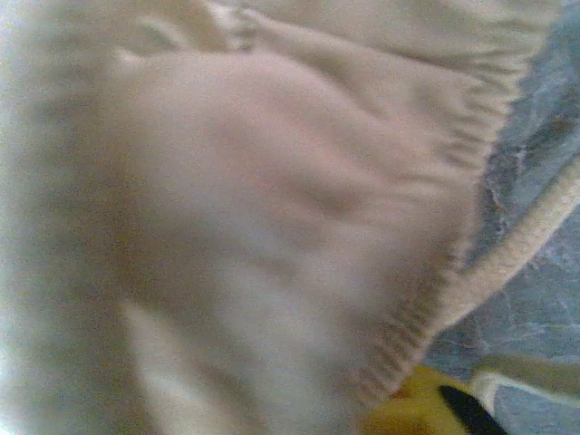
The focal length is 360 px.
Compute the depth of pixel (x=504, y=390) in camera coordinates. approx. 8.8cm
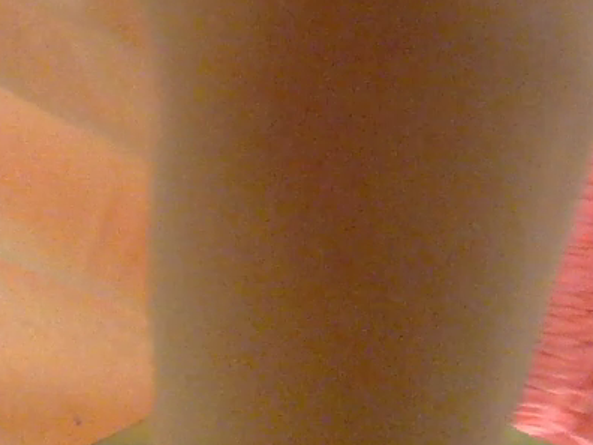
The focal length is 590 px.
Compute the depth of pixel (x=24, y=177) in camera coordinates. approx. 17.3cm
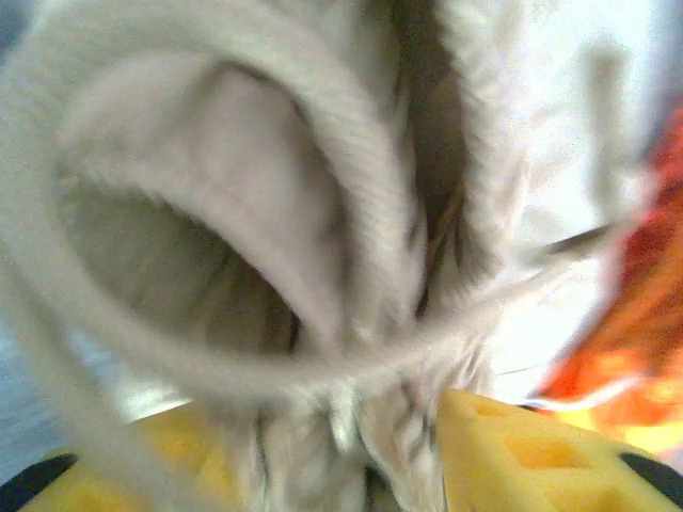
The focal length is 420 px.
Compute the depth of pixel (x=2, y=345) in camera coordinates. approx. 12.1cm
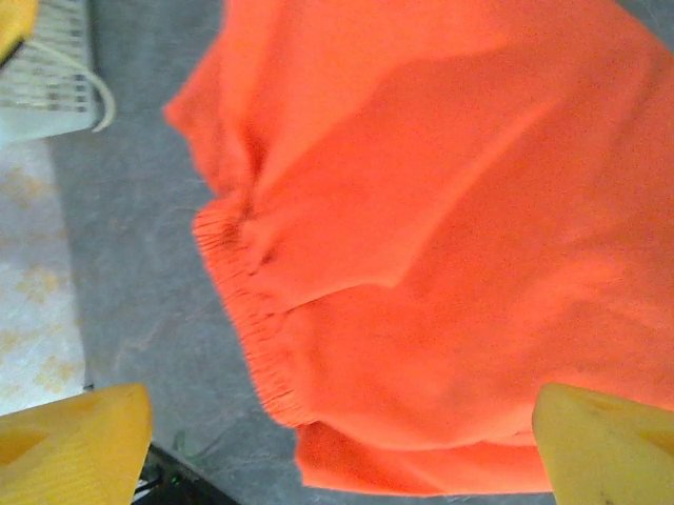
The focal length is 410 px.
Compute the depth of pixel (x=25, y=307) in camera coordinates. approx. 59.4cm
